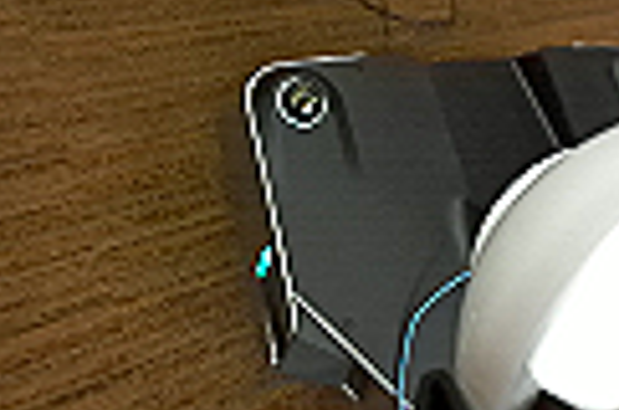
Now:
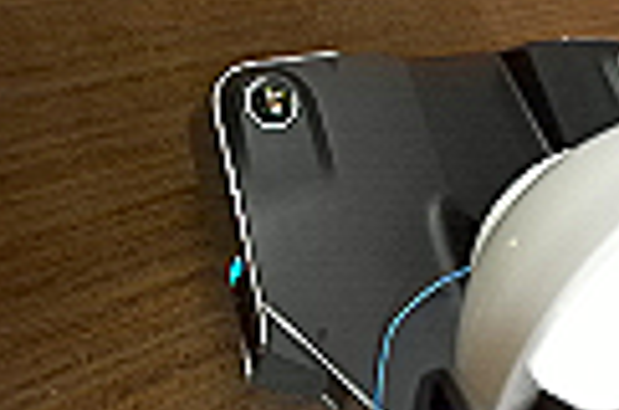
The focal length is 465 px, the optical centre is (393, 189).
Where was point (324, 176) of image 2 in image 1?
[350, 171]
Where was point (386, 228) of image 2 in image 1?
[408, 223]
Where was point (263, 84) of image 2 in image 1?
[293, 85]
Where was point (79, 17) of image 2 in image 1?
[104, 16]
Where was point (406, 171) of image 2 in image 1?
[428, 169]
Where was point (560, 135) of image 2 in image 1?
[572, 137]
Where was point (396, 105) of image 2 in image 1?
[418, 105]
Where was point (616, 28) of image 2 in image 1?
out of view
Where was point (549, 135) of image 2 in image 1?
[562, 137]
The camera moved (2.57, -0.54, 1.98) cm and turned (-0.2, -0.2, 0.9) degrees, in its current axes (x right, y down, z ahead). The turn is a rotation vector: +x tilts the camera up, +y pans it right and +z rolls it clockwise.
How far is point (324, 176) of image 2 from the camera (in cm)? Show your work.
In image 1: (350, 171)
Lens distortion: small
Without the rotation = (350, 171) rotated by (0.2, 0.2, -0.9) degrees = (351, 170)
Shift in x = 351 − 324 = 27 px
Pixels from centre = 351 − 393 = -42 px
Depth = (focal length × move right − pixels from centre × move ahead) / shift = (465 × 2.57 − (-42) × 1.98) / 27 = (1195.05 − (-83.16)) / 27 = 1278.21 / 27 = 47.3 cm
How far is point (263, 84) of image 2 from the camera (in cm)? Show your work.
In image 1: (293, 85)
Lens distortion: small
Without the rotation = (293, 85) rotated by (0.2, 0.2, -0.9) degrees = (293, 85)
Shift in x = 293 − 263 = 30 px
Pixels from centre = 293 − 393 = -100 px
Depth = (focal length × move right − pixels from centre × move ahead) / shift = (465 × 2.57 − (-100) × 1.98) / 30 = (1195.05 − (-198)) / 30 = 1393.05 / 30 = 46.4 cm
